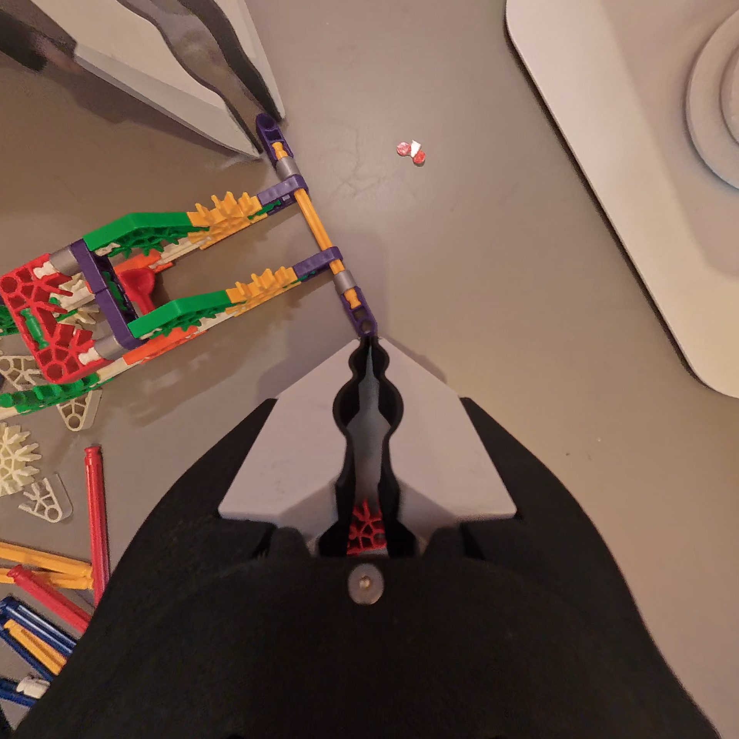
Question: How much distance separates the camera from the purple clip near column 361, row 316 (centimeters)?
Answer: approx. 15.1 cm

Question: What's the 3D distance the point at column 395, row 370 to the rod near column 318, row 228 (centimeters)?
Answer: approx. 8.6 cm

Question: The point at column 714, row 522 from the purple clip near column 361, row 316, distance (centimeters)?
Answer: approx. 19.5 cm

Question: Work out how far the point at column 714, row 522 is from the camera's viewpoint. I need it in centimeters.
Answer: approx. 14.7 cm

